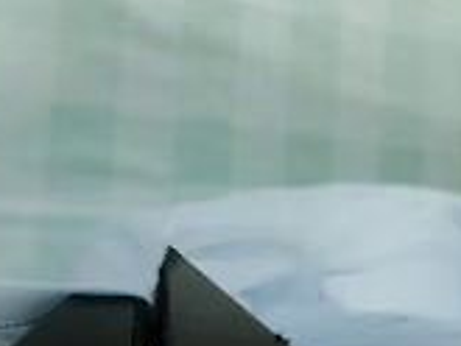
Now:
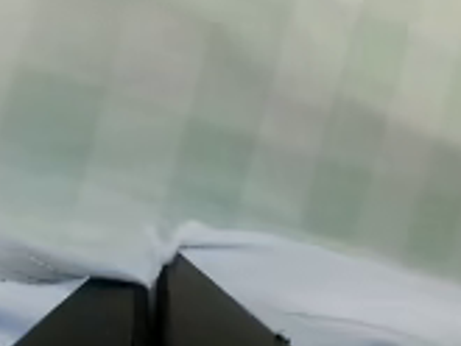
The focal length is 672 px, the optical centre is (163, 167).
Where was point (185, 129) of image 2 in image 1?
[50, 111]
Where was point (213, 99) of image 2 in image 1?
[68, 85]
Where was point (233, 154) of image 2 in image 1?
[96, 125]
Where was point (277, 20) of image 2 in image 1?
[110, 18]
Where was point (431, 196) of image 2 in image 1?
[296, 134]
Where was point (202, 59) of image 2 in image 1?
[52, 57]
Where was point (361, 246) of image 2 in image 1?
[238, 184]
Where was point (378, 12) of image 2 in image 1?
out of view
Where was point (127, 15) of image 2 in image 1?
out of view
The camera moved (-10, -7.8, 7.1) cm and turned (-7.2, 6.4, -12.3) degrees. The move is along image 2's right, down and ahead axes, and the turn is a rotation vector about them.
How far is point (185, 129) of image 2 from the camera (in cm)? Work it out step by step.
In image 1: (50, 111)
Lens distortion: small
Without the rotation = (50, 111) rotated by (7.2, -6.4, 12.3) degrees = (-7, -10)
Disparity in x = -7 - 185 = -192 px
Pixels from centre = -7 - 163 = -170 px
Depth = (focal length · move right - pixels from centre · move ahead) / disparity = (672 · (-10) - (-170) · 7.1) / (-192) = (-6720 - (-1207)) / (-192) = -5513 / (-192) = 28.7 cm
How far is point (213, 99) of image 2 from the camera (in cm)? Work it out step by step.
In image 1: (68, 85)
Lens distortion: small
Without the rotation = (68, 85) rotated by (7.2, -6.4, 12.3) degrees = (17, -32)
Disparity in x = 17 - 213 = -196 px
Pixels from centre = 17 - 163 = -146 px
Depth = (focal length · move right - pixels from centre · move ahead) / disparity = (672 · (-10) - (-146) · 7.1) / (-196) = (-6720 - (-1036.6)) / (-196) = -5683.4 / (-196) = 29.0 cm
